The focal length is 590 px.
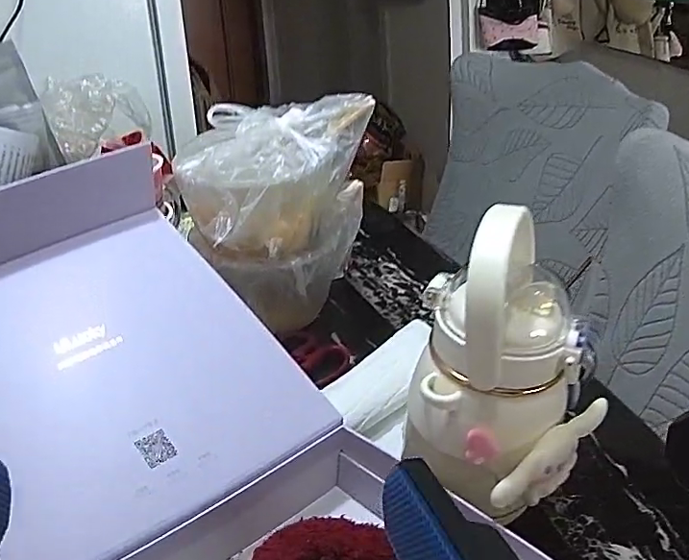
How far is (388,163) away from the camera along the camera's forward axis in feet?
7.607

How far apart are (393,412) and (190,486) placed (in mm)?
179

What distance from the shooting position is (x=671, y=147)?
1.676 ft

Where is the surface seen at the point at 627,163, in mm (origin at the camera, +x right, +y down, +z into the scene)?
(285, -112, 527)

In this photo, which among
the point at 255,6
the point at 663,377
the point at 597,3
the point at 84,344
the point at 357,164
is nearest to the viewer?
the point at 84,344

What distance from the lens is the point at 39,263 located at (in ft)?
1.204

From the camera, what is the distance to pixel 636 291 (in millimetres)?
538

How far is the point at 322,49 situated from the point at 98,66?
2.498 metres

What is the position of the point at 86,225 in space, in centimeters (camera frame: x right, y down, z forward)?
(-18.5, -4.1, 39.6)

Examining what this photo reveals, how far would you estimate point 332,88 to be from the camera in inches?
125.93

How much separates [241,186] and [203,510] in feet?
0.805

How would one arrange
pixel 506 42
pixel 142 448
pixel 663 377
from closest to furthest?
pixel 142 448 → pixel 663 377 → pixel 506 42

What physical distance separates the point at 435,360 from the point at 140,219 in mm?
245

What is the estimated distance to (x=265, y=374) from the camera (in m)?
0.367

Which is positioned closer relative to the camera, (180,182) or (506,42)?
(180,182)

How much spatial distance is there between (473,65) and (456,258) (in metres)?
0.331

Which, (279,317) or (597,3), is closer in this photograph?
(279,317)

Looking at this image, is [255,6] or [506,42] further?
[255,6]

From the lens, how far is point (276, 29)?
11.922 feet

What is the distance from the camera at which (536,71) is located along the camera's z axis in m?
0.896

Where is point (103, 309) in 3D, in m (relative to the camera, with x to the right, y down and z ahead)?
(-0.155, 0.019, 0.359)

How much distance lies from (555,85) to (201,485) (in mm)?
815

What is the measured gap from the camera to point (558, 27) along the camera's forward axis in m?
1.905
